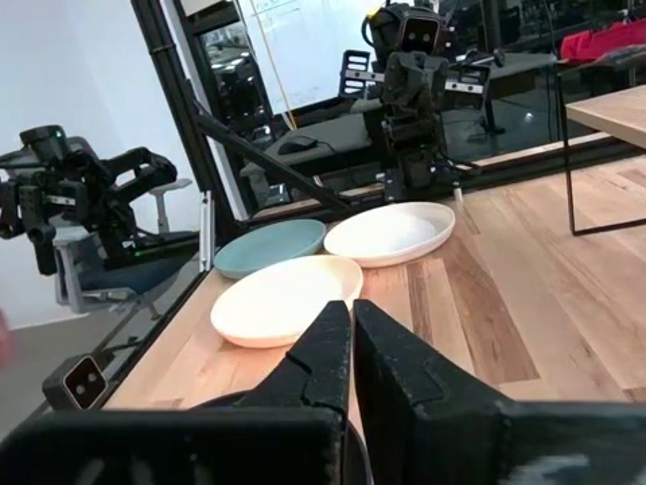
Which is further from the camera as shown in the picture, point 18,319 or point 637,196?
point 18,319

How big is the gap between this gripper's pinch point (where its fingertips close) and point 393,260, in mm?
452

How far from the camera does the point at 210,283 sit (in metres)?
0.662

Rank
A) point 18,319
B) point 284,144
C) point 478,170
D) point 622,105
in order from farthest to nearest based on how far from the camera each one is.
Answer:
point 18,319 > point 284,144 > point 478,170 > point 622,105

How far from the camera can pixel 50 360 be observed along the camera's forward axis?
2480 millimetres

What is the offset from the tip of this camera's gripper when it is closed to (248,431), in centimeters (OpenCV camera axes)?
(-1.3, -0.3, -7.4)

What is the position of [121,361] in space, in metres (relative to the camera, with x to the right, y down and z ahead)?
(-0.226, 0.134, 0.480)

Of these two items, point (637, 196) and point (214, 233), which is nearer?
point (637, 196)

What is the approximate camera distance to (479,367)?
1.155 feet

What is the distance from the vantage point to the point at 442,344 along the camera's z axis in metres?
0.391

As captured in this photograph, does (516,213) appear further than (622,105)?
Yes

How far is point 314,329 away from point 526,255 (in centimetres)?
46.7

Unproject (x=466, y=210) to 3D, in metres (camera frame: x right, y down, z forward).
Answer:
(0.213, -0.047, 0.658)

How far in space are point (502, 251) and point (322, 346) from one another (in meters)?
0.488

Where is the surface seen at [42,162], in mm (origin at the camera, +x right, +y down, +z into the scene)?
(-486, -138, 734)

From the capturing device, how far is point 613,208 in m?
0.543

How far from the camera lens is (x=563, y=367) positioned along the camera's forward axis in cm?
33.0

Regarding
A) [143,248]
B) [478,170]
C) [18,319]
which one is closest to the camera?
[478,170]

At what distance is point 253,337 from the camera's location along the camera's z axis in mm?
447

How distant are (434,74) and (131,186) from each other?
1.964ft

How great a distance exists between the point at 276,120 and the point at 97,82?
1353 mm

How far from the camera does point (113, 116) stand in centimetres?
247.4

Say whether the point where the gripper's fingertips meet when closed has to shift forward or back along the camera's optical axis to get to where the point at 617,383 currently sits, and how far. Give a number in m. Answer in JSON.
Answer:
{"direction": "forward", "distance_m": 0.194}

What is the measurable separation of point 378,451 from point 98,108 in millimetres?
2824

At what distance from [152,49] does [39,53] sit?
219.6cm

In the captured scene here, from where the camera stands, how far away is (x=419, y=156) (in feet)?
2.370

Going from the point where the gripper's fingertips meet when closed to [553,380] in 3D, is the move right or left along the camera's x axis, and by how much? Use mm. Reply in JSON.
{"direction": "right", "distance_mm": 160}
